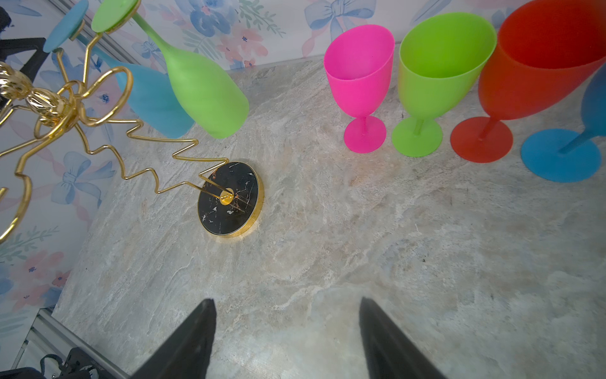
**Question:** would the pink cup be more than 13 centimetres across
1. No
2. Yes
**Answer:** 1

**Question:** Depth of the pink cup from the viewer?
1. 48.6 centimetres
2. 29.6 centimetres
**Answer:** 2

